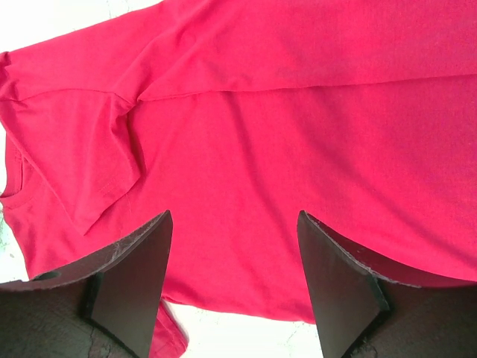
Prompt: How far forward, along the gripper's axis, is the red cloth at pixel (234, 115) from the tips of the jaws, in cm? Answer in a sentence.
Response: Moving straight along its axis, the tool tip reaches the level of the red cloth at pixel (234, 115) after 14.9 cm.

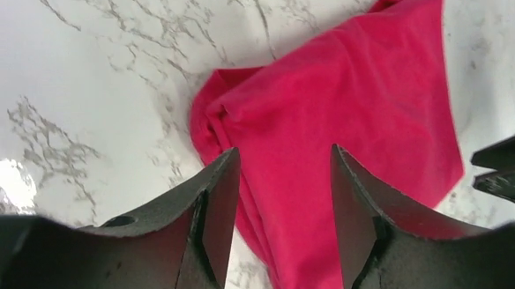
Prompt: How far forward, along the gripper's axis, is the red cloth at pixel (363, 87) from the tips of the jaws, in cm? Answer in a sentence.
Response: Moving straight along its axis, the tool tip reaches the level of the red cloth at pixel (363, 87) after 10.2 cm.

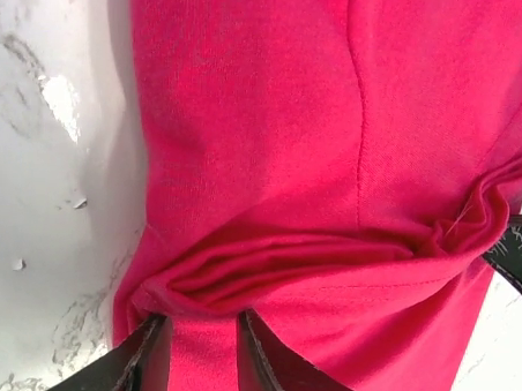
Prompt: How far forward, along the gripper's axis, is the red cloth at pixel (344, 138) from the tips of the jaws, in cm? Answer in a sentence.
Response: Moving straight along its axis, the tool tip reaches the level of the red cloth at pixel (344, 138) after 4.6 cm.

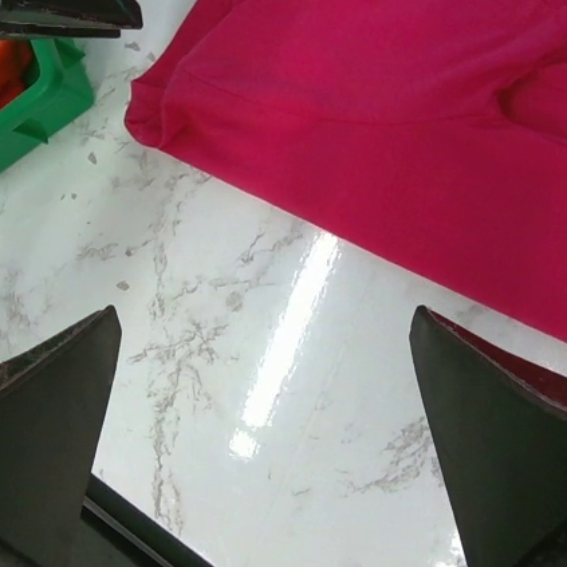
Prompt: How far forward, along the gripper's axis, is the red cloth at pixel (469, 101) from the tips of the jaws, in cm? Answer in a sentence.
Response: Moving straight along its axis, the tool tip reaches the level of the red cloth at pixel (469, 101) after 16.3 cm.

